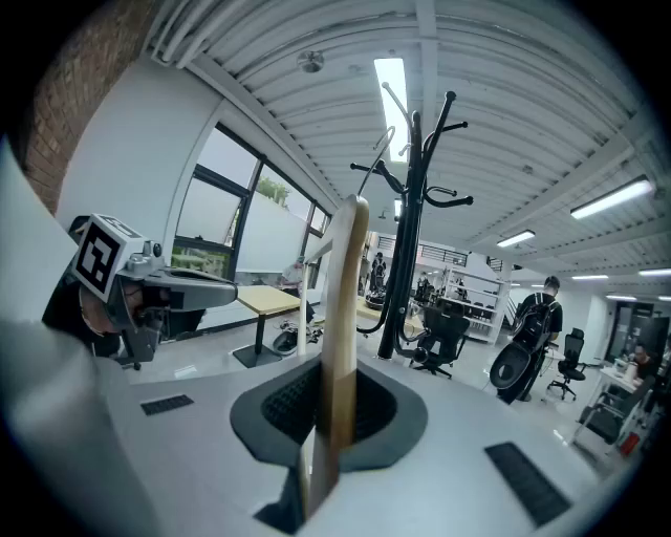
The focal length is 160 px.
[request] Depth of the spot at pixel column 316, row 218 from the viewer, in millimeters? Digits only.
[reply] 3693
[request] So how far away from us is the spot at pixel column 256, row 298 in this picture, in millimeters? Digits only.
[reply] 1415
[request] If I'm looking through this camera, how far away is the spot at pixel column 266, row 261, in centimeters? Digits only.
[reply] 274.8
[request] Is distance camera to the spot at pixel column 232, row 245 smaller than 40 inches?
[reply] no
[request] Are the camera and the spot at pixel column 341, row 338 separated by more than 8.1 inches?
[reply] no
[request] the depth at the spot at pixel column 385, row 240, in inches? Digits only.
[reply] 183.5
